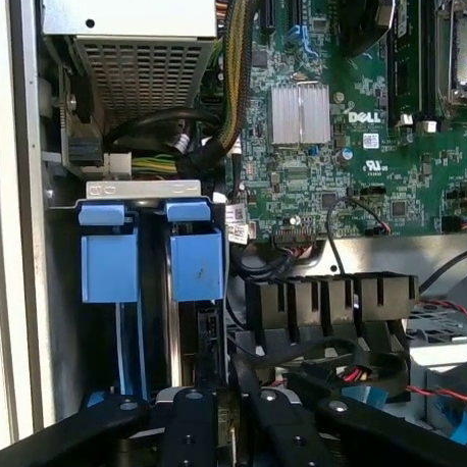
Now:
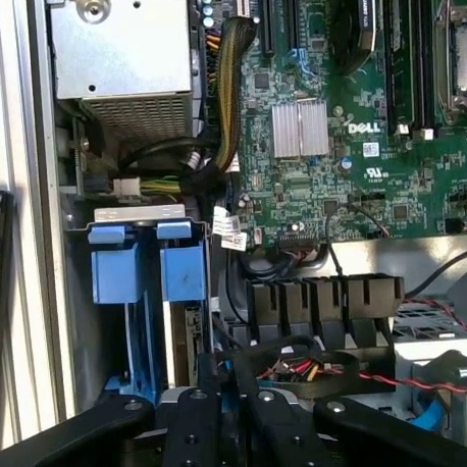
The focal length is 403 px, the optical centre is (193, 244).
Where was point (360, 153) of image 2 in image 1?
[360, 144]
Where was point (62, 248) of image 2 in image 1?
[43, 230]
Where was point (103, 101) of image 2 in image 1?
[102, 44]
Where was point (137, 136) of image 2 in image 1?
[126, 105]
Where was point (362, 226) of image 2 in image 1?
[360, 222]
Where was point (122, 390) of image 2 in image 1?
hidden
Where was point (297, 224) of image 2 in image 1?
[294, 218]
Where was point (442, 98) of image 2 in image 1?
[441, 91]
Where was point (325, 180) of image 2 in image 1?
[324, 172]
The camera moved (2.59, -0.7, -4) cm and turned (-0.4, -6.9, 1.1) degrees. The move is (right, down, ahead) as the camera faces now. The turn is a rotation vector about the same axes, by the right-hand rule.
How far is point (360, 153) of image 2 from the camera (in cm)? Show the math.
Same point in image 1: (360, 144)
Lens distortion: small
Corrected for the turn = (360, 144) rotated by (0.4, 6.9, -1.1) degrees = (418, 131)
Disparity in x = 418 − 360 = 58 px
Pixels from centre = 418 − 193 = 225 px
Depth = (focal length × move right − pixels from centre × move ahead) / disparity = (403 × 2.59 − 225 × (-4)) / 58 = (1043.77 − (-900)) / 58 = 1943.77 / 58 = 33.5 cm
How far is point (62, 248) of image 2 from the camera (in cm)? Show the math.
Same point in image 1: (43, 230)
Lens distortion: small
Corrected for the turn = (43, 230) rotated by (0.4, 6.9, -1.1) degrees = (96, 230)
Disparity in x = 96 − 62 = 34 px
Pixels from centre = 96 − 193 = -97 px
Depth = (focal length × move right − pixels from centre × move ahead) / disparity = (403 × 2.59 − (-97) × (-4)) / 34 = (1043.77 − 388) / 34 = 655.77 / 34 = 19.3 cm
